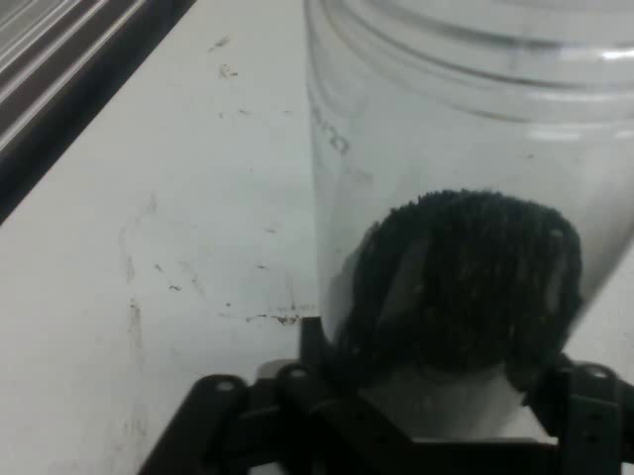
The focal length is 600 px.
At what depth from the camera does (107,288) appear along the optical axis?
0.272m

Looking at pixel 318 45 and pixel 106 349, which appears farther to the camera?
pixel 318 45

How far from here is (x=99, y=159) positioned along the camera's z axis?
33.4cm

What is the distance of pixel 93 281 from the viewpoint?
10.83 inches

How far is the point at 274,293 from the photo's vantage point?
0.875ft

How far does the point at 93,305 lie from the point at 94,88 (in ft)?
1.278

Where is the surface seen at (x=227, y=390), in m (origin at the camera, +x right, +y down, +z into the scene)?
(-0.019, 0.033, 0.128)

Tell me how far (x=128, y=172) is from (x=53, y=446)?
154 mm

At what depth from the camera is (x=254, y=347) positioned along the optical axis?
24.7 cm

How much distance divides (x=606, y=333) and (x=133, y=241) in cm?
21.5

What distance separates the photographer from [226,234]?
0.960 feet

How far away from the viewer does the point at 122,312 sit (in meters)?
0.262

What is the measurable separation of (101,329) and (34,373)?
3.0cm

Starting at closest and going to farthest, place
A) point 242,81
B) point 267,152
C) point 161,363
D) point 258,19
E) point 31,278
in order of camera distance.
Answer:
point 161,363 < point 31,278 < point 267,152 < point 242,81 < point 258,19

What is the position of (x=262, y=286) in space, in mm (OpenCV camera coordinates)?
(-25, 22, 270)

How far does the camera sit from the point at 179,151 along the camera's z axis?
1.106 ft

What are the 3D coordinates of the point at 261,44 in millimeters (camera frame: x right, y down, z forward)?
(-39, -133, 414)

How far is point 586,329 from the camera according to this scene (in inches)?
9.78

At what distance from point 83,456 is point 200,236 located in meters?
0.112

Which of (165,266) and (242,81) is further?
(242,81)

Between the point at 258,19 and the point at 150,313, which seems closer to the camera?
the point at 150,313

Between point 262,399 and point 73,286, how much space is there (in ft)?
0.559

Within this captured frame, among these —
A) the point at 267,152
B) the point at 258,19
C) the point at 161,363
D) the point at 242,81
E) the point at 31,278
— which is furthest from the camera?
the point at 258,19
